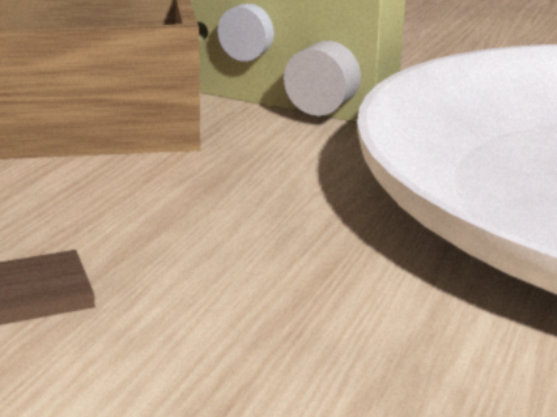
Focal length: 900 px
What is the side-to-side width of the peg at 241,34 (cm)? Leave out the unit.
2.1

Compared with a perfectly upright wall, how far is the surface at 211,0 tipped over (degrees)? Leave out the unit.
0

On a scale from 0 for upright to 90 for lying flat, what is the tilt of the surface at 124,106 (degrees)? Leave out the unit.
0

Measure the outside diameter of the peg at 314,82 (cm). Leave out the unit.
2.5

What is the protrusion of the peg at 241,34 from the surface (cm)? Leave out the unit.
0.7

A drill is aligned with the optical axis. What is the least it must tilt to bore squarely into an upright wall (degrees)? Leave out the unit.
26

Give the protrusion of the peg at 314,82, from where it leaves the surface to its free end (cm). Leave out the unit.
1.4

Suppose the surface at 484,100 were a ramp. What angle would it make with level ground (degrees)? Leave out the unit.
28

